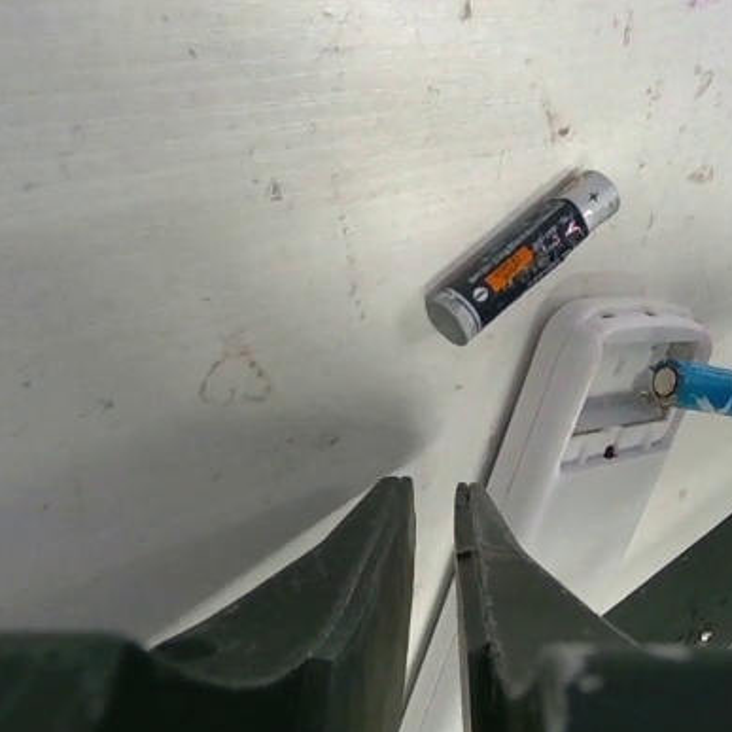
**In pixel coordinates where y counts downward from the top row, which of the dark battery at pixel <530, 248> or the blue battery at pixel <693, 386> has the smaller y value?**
The dark battery.

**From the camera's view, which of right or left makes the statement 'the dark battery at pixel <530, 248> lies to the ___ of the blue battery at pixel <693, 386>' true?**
Left.

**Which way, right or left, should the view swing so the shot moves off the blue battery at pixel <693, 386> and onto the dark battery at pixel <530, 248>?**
Left.

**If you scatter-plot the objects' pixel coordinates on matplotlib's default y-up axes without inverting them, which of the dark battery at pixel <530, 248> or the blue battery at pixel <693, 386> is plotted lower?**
The dark battery.

